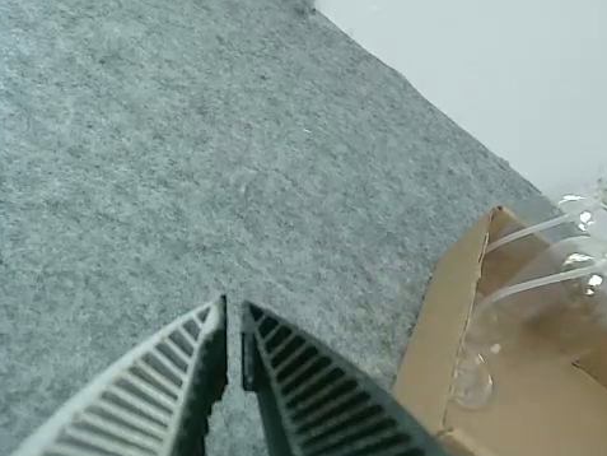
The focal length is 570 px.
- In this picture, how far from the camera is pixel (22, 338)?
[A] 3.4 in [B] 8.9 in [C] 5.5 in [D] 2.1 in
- [B] 8.9 in
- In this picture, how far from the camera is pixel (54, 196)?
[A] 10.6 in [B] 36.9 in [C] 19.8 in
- [A] 10.6 in
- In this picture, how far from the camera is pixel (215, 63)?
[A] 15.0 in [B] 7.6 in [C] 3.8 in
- [A] 15.0 in
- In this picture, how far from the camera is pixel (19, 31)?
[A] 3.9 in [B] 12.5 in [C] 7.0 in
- [B] 12.5 in
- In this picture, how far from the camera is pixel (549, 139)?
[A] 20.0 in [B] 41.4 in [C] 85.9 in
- [A] 20.0 in
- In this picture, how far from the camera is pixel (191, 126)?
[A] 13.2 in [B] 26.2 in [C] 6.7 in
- [A] 13.2 in
